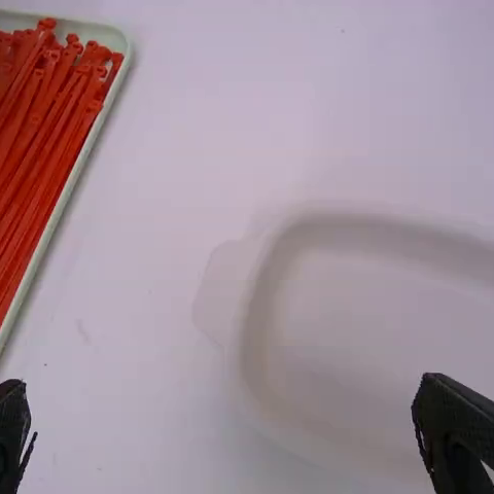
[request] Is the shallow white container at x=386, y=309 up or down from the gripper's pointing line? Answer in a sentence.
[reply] In the gripper frame, pointing straight at the shallow white container at x=386, y=309 requires the gripper to move down.
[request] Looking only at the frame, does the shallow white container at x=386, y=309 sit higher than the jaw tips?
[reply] Yes.
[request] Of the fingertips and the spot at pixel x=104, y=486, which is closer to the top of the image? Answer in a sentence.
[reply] The fingertips are nearer the top of the image than the spot at pixel x=104, y=486.
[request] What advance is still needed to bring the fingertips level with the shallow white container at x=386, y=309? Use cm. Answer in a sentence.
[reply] The along-axis distance from the fingertips to the shallow white container at x=386, y=309 works out to 14.5 cm.
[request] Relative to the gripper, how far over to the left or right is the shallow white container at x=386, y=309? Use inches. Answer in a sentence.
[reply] The left/right displacement of the shallow white container at x=386, y=309 relative to the tool tip is 4.1 in right.
